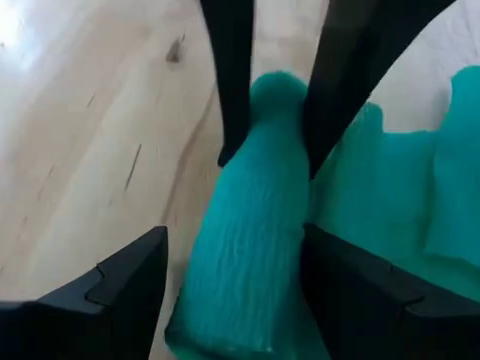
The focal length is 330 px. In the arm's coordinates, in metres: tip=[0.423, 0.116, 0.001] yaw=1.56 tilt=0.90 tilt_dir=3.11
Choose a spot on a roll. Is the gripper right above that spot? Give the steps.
Roll: at (251, 270)
Spot straight below the gripper: (227, 239)
Gap right in the image ≈ 0.004 m
Gap up in the image ≈ -0.015 m
Image right, in the arm's axes = (cos(yaw), sin(yaw)) = (cos(1.56), sin(1.56)) = (0.011, 1.000)
Image up, in the arm's axes = (-sin(yaw), cos(yaw)) = (-1.000, 0.011)
Move = gap right * image right + gap up * image up = 0.004 * (0.011, 1.000) + (-0.015) * (-1.000, 0.011) = (0.015, 0.004) m
New position = tip + move = (0.423, 0.116) + (0.015, 0.004) = (0.438, 0.120) m
Length of the move = sqrt(0.015^2 + 0.004^2) = 0.016 m
Lined up (within 0.02 m)? 0.016 < 0.02, so yes
